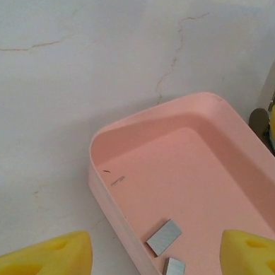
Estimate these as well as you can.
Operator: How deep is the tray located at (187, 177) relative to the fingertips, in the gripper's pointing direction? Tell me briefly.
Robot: The approach depth from the fingertips to the tray located at (187, 177) is about 125 mm.
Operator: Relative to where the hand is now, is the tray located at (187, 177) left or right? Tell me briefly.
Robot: To bring the tool in line with the tray located at (187, 177), nudge it right.
